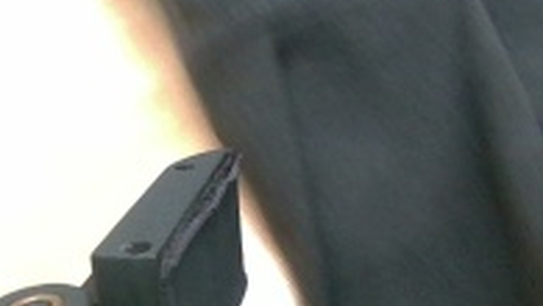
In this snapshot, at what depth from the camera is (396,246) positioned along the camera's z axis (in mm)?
141

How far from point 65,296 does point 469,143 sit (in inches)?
4.34

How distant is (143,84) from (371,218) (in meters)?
0.075

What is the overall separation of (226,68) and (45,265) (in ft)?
0.223

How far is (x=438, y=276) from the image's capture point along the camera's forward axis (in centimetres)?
13.4

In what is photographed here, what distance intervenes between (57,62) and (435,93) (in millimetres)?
106

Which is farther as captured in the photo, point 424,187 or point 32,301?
point 424,187

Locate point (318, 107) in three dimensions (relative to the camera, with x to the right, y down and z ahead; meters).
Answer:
(0.013, -0.012, 0.166)

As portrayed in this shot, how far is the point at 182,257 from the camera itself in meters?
0.080

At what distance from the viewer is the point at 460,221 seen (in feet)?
0.465

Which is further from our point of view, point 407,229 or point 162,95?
point 162,95

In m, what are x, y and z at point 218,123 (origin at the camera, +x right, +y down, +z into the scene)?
(-0.013, -0.007, 0.167)

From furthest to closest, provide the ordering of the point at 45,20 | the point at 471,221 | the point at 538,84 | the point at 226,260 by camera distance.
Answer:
1. the point at 45,20
2. the point at 538,84
3. the point at 471,221
4. the point at 226,260

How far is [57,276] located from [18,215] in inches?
0.77

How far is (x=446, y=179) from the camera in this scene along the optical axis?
0.492ft

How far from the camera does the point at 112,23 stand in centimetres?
19.0

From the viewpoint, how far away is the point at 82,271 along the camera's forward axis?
0.485 ft

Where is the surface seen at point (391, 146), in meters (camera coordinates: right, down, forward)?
(0.032, -0.002, 0.159)

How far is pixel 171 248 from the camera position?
0.261 ft

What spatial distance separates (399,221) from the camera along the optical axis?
14.5 centimetres

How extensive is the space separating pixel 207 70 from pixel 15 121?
0.051 meters

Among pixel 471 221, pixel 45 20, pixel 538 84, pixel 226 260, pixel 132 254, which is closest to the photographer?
pixel 132 254

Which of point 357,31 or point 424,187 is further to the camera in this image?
point 357,31
